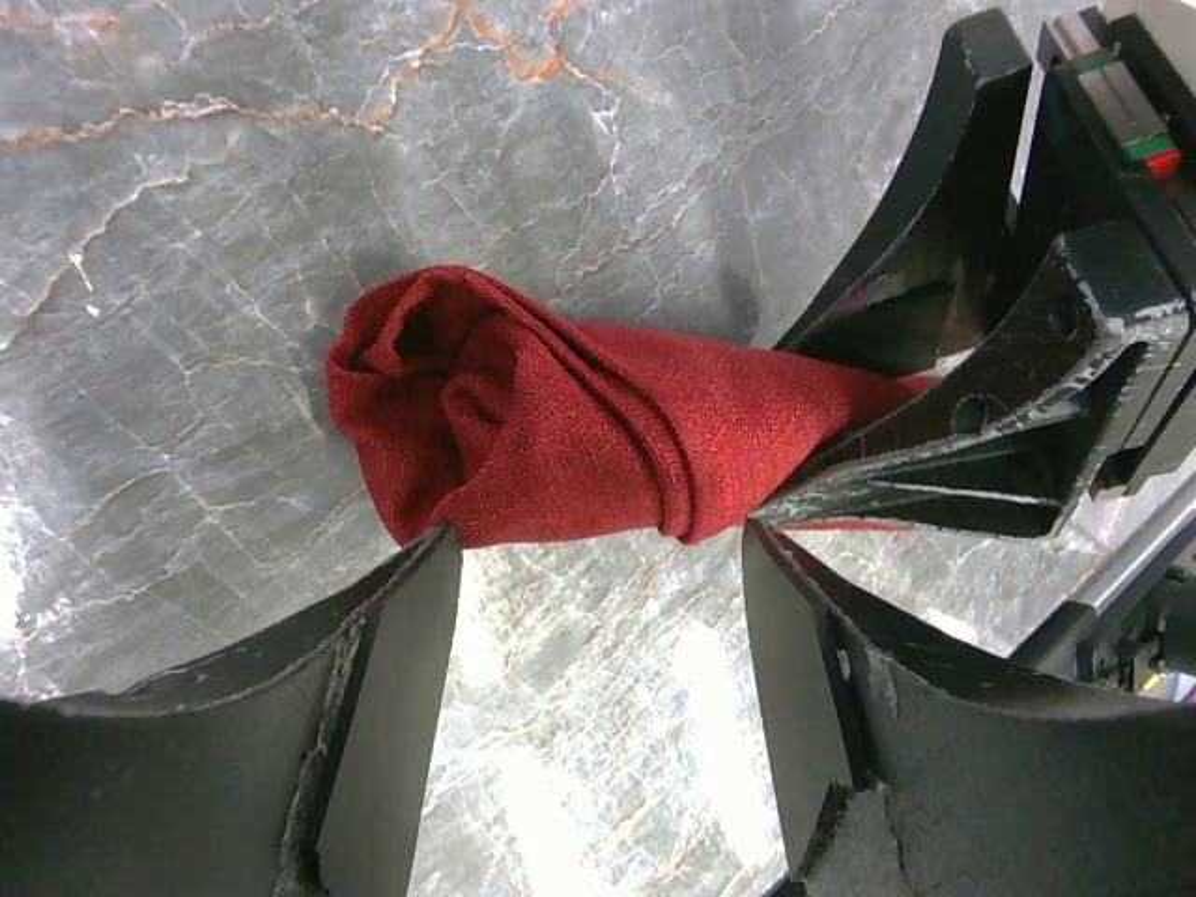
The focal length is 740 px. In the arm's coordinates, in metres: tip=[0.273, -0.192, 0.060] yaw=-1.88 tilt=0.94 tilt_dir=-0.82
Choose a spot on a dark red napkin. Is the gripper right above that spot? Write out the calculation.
Dark red napkin: pixel (505, 421)
Spot straight below the gripper: (577, 535)
Offset right in the image ≈ -0.014 m
Offset up in the image ≈ 0.025 m
Image right, in the arm's axes = (cos(yaw), sin(yaw)) = (cos(-1.88), sin(-1.88)) = (-0.304, -0.953)
Image up, in the arm's axes = (-sin(yaw), cos(yaw)) = (0.953, -0.304)
Move = offset right · image right + offset up · image up = -0.014 · (-0.304, -0.953) + 0.025 · (0.953, -0.304) = (0.028, 0.006) m
New position = tip + move = (0.273, -0.192) + (0.028, 0.006) = (0.301, -0.186) m
Distance to move = √(0.028² + 0.006²) = 0.029 m
Lined up (within 0.02 m)? 0.029 ≥ 0.02, so no
